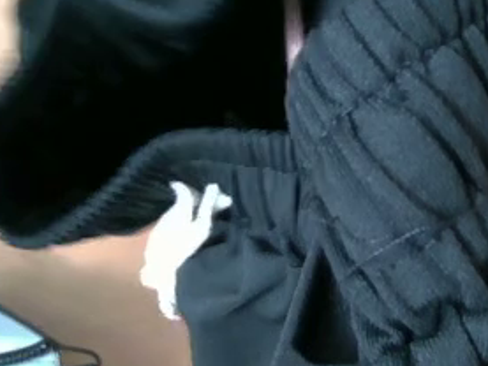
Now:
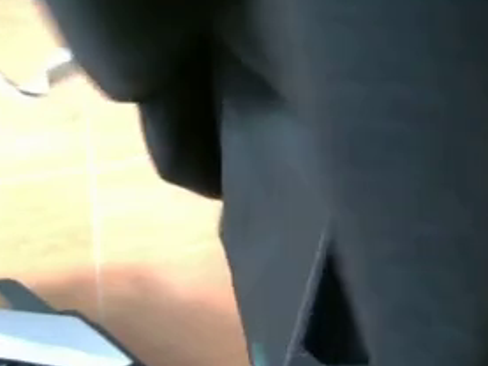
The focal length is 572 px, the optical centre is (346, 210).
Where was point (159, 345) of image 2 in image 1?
[61, 316]
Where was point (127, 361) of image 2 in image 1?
[37, 338]
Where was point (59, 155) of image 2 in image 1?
out of view
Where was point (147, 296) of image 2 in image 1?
[41, 268]
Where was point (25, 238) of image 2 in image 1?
out of view
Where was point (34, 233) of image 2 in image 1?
out of view
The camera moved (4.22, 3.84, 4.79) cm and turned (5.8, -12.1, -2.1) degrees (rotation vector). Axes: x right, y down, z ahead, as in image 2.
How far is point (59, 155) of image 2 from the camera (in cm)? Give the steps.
Match in image 1: out of view, so can't triangulate
Depth ≈ 125.4 cm
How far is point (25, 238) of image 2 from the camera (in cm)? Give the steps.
Match in image 1: out of view, so can't triangulate
Depth ≈ 115.4 cm
